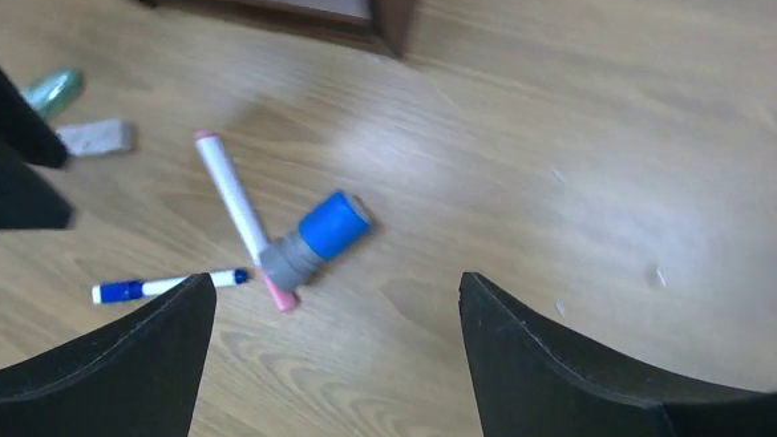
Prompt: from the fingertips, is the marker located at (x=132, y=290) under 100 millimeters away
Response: No

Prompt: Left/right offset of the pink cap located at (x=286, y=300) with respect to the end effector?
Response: Left: 3.4 centimeters

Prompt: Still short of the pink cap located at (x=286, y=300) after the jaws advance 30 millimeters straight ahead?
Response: Yes

